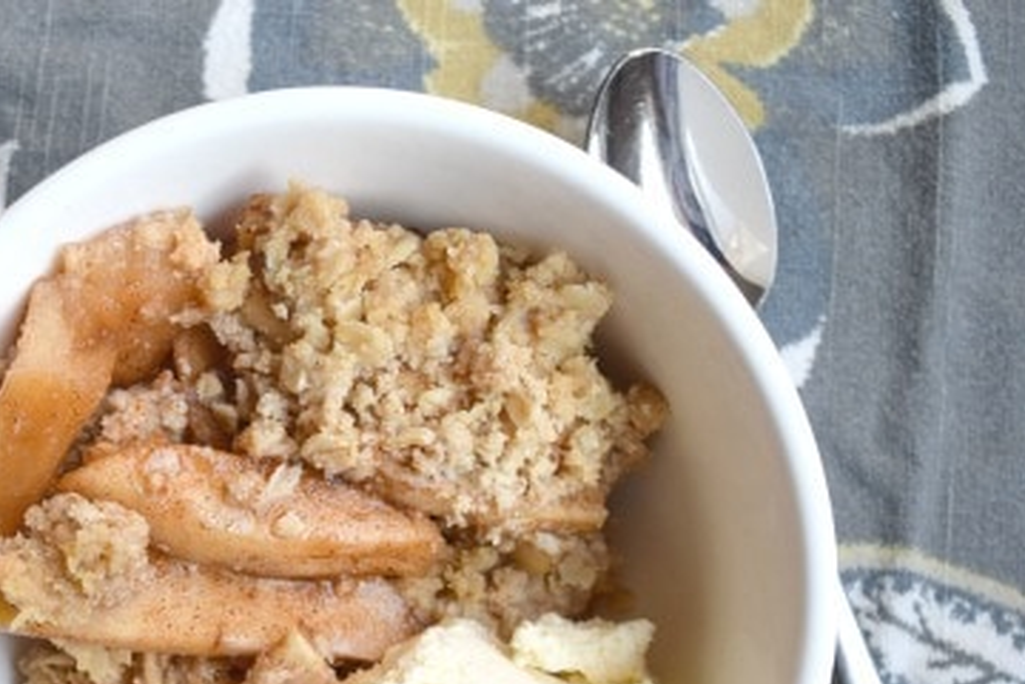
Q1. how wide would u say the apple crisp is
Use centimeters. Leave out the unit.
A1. 10.7

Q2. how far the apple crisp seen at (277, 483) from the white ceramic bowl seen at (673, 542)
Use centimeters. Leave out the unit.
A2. 7.1

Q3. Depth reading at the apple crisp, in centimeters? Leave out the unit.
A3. 38.7

